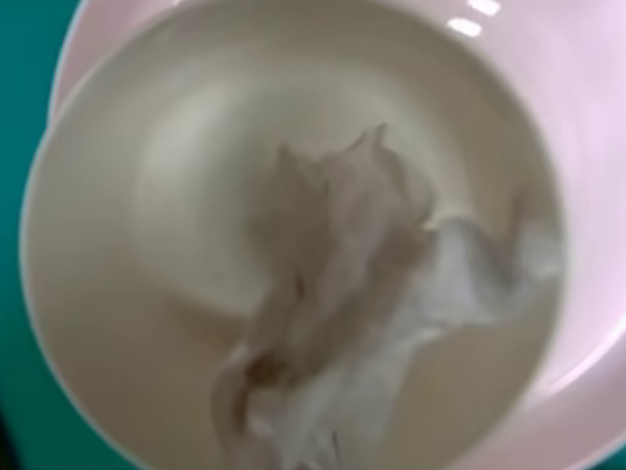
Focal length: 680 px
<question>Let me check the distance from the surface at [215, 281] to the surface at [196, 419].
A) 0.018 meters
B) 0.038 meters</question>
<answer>B</answer>
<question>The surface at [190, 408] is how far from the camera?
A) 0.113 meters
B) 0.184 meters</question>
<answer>B</answer>
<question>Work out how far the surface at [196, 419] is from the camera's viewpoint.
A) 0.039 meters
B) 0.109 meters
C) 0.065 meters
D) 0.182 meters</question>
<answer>D</answer>
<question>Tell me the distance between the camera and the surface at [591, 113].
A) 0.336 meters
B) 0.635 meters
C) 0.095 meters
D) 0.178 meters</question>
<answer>D</answer>
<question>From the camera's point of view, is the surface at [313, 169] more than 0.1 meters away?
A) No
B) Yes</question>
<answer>B</answer>
